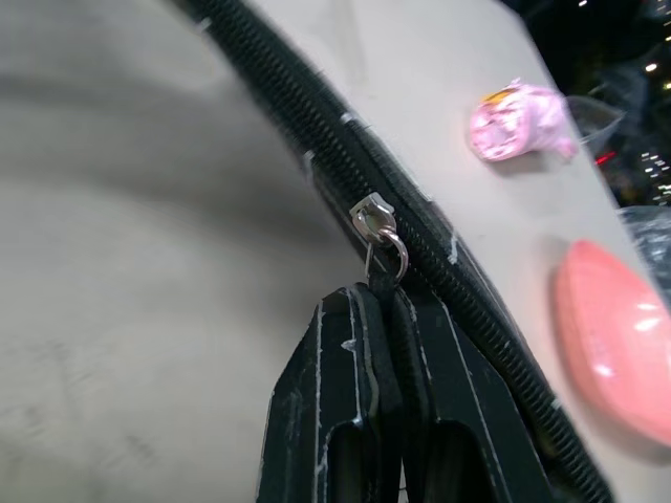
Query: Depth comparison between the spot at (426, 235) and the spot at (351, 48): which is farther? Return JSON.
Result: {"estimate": "spot at (351, 48)"}
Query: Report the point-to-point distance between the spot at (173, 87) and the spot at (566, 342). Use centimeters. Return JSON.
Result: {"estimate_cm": 28.1}
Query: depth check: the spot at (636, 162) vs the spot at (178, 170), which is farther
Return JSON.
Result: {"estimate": "spot at (636, 162)"}
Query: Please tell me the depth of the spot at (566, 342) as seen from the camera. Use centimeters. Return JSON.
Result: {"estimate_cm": 27.1}
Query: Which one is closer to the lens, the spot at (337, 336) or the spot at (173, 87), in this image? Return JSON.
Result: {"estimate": "spot at (337, 336)"}
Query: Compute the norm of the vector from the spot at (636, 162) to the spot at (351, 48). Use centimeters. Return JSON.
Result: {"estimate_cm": 81.5}
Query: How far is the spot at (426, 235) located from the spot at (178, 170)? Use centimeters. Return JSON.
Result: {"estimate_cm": 13.3}
